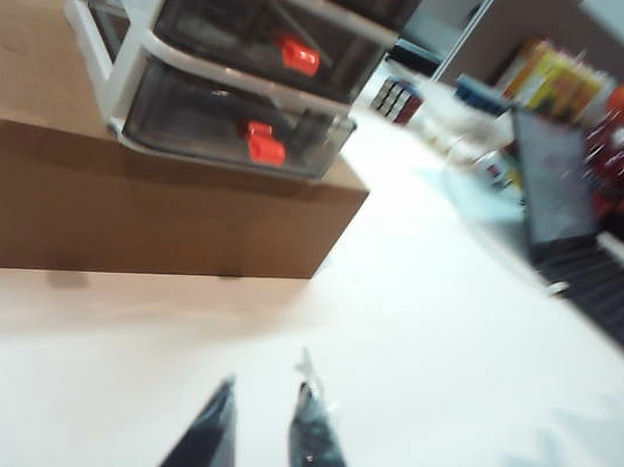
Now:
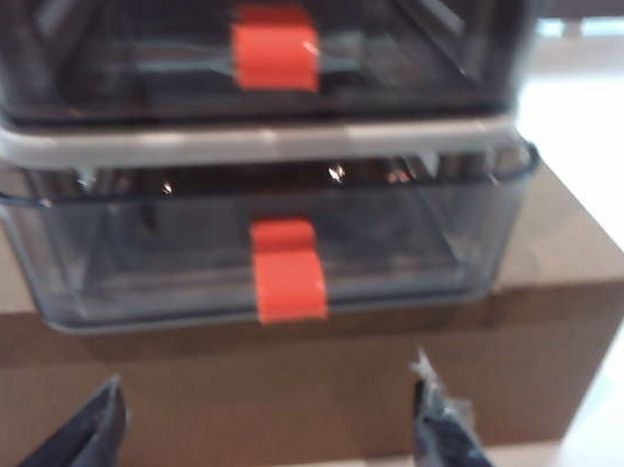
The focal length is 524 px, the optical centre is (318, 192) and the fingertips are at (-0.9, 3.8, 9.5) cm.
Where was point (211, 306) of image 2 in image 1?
[215, 154]
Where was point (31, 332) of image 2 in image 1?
[99, 152]
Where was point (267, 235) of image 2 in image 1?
[255, 128]
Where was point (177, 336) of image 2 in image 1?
[173, 172]
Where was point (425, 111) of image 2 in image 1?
[323, 94]
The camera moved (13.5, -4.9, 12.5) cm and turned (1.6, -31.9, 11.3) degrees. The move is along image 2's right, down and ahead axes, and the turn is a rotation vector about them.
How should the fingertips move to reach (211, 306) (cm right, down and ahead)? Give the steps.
Match in image 1: (215, 154)
Lens distortion: small
Without the rotation = (215, 154) rotated by (-1.6, 31.9, -11.3) degrees = (510, 159)
Parallax in x = 510 - 211 = 299 px
Pixels from centre = 510 - 318 = 192 px
Depth = (focal length * move right - pixels from centre * move ahead) / parallax = (524 * 13.5 - 192 * 12.5) / 299 = (7074 - 2400) / 299 = 4674 / 299 = 15.6 cm
Right of the camera = (x - centre x) * depth / focal length = (211 - 318) * 15.6 / 524 = -3.2 cm
Down from the camera = (y - centre y) * depth / focal length = (306 - 192) * 15.6 / 524 = 3.4 cm
From the fingertips = (right, down, depth) - fingertips = (-3.2, 3.4, 15.6) - (-0.9, 3.8, 9.5) = (-2.3, -0.4, 6.1) cm
Would the fingertips close on that exact spot? no
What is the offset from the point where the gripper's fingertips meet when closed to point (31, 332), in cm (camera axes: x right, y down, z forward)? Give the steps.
Match in image 1: (99, 152)
Lens distortion: small
Without the rotation = (99, 152) rotated by (-1.6, 31.9, -11.3) degrees = (399, 182)
Parallax in x = 399 - 31 = 368 px
Pixels from centre = 399 - 318 = 81 px
Depth = (focal length * move right - pixels from centre * move ahead) / parallax = (524 * 13.5 - 81 * 12.5) / 368 = (7074 - 1012.5) / 368 = 6061.5 / 368 = 16.5 cm
Right of the camera = (x - centre x) * depth / focal length = (31 - 318) * 16.5 / 524 = -9.0 cm
Down from the camera = (y - centre y) * depth / focal length = (332 - 192) * 16.5 / 524 = 4.4 cm
From the fingertips = (right, down, depth) - fingertips = (-9.0, 4.4, 16.5) - (-0.9, 3.8, 9.5) = (-8.1, 0.6, 7.0) cm
Would the fingertips close on that exact spot? no
